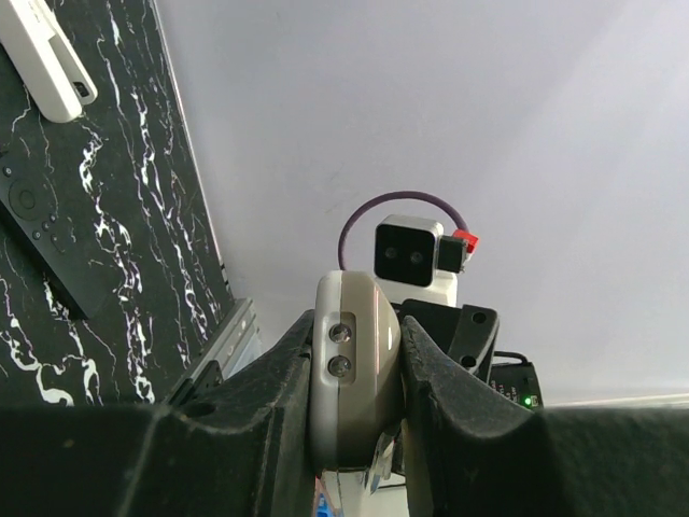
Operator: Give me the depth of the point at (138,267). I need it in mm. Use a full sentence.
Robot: From the viewpoint of this photo, the point at (138,267) is 529 millimetres away.
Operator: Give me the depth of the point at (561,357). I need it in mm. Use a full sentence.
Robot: From the viewpoint of this photo, the point at (561,357) is 838 millimetres away.
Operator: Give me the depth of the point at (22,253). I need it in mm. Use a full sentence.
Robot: From the viewpoint of this photo, the point at (22,253) is 375 millimetres away.
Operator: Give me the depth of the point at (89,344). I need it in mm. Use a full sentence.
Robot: From the viewpoint of this photo, the point at (89,344) is 439 millimetres away.
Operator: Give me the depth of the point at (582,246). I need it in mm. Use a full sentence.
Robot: From the viewpoint of this photo, the point at (582,246) is 751 millimetres away.
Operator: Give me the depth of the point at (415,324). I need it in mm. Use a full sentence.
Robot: From the viewpoint of this photo, the point at (415,324) is 128 millimetres away.
